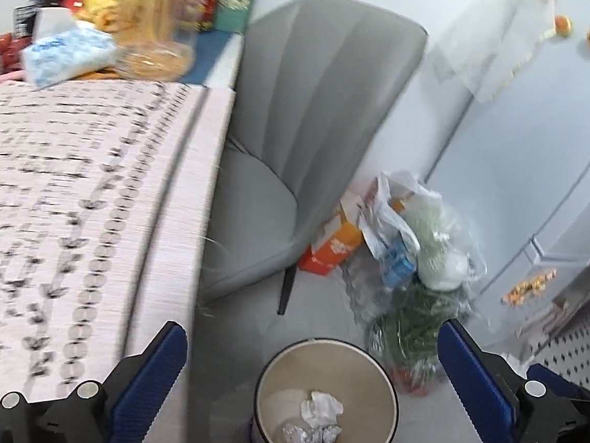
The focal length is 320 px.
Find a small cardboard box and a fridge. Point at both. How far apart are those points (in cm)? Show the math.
Small cardboard box: at (337, 238), depth ≈ 103.4 cm
Fridge: at (549, 168), depth ≈ 61.8 cm
Difference in the image plane ≈ 54.2 cm
Depth difference = 103.4 - 61.8 = 41.6 cm
Total distance = √(difference in the image plane² + depth difference²) = √(54.2² + 41.6²) = 68.3 cm
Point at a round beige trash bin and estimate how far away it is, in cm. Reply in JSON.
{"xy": [337, 369], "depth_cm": 57.7}
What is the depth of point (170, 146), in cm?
26.9
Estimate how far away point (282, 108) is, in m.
0.72
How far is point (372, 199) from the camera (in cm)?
99.7
